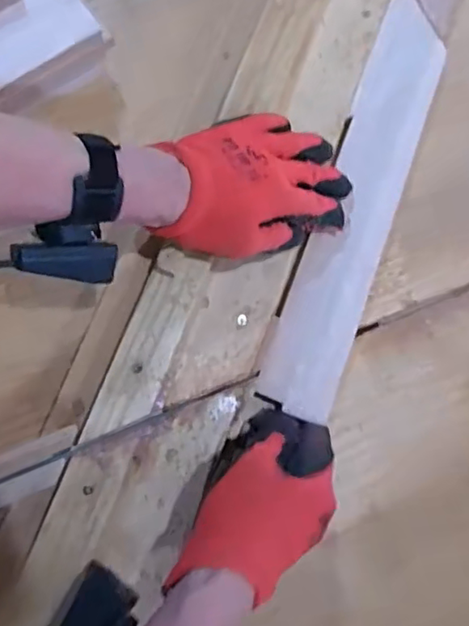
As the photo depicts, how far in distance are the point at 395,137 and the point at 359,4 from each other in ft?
0.44

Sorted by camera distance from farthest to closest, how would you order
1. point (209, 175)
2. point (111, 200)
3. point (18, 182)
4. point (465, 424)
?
point (465, 424)
point (209, 175)
point (111, 200)
point (18, 182)

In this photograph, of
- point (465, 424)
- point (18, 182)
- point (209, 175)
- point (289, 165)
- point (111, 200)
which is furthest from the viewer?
point (465, 424)

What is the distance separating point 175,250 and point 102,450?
0.16 m

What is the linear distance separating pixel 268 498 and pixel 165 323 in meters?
0.15

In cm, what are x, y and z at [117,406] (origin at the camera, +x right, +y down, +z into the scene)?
(-8.9, 6.7, 42.4)

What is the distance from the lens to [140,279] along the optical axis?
473mm

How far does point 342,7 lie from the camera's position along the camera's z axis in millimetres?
555

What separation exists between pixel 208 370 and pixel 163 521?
0.12m

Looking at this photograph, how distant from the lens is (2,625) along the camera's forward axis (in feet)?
1.26

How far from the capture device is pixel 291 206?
0.46m

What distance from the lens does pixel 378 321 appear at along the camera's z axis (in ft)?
1.70

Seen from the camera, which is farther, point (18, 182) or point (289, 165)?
point (289, 165)

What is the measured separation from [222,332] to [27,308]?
16.1 centimetres

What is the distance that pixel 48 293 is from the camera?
46.8 centimetres

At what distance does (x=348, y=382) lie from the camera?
0.50 metres

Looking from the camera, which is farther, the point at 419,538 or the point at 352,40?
the point at 352,40

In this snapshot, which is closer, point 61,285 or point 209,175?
point 209,175

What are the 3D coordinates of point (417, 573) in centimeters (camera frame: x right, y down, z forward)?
(12.8, 19.1, 47.2)

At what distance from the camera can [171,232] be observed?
1.373 ft

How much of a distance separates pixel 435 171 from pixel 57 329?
0.36 metres

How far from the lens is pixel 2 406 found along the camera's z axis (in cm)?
44.6

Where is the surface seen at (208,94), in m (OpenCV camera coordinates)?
(-0.028, -0.198, 0.523)
